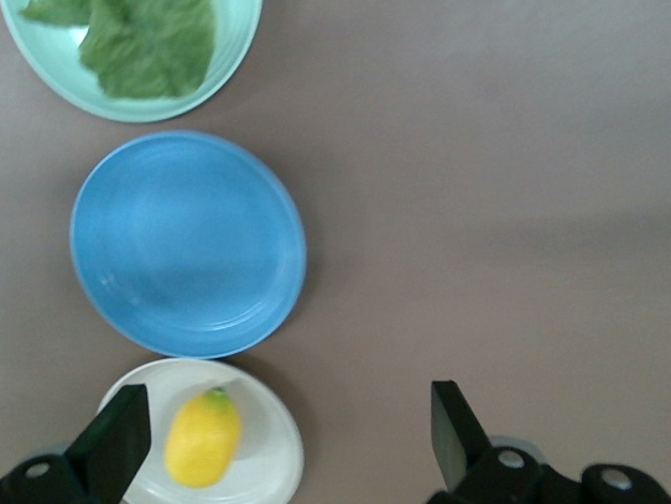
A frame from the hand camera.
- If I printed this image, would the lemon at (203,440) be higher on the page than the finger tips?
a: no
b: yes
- a
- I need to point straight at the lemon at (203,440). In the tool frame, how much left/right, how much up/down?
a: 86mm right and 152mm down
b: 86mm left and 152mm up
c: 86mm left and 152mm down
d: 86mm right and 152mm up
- c
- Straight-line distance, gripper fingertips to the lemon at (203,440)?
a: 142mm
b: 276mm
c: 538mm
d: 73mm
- b
